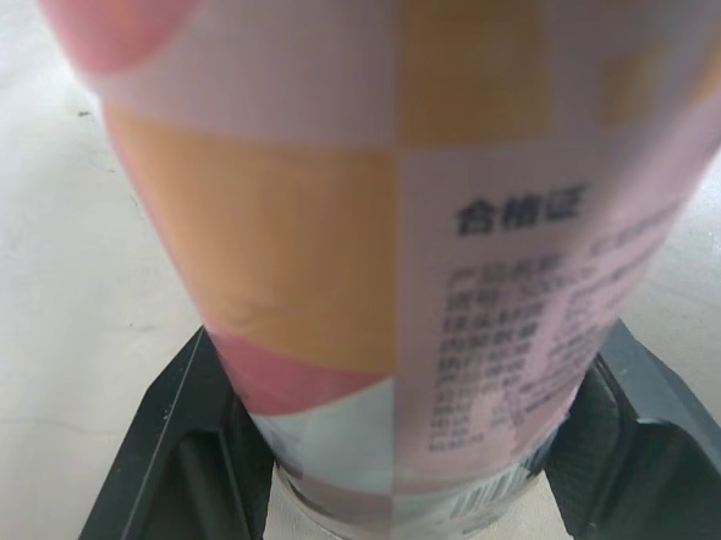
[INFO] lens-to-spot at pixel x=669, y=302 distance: 10.5 centimeters
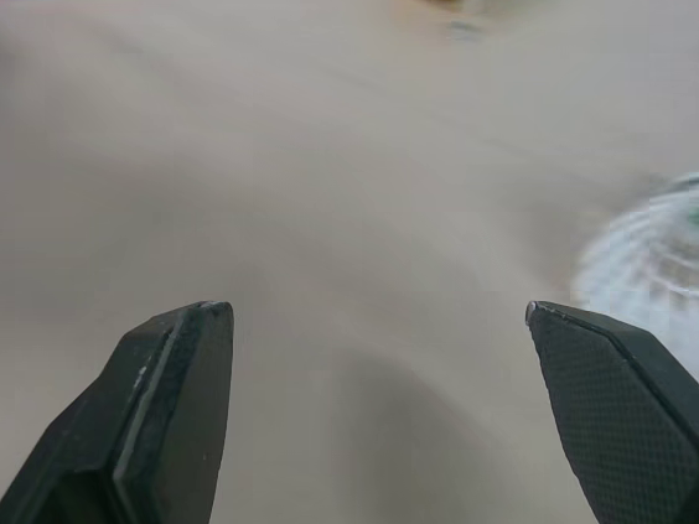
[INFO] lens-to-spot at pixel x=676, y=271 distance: 15.7 centimeters
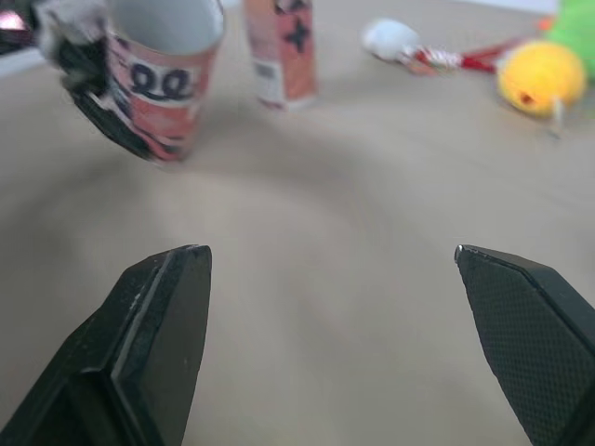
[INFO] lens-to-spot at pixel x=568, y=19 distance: 34.0 centimeters
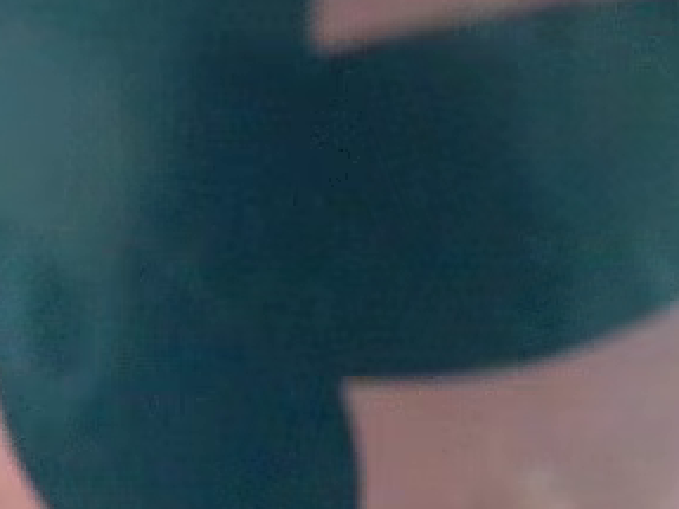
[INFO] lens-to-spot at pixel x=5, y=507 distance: 7.9 centimeters
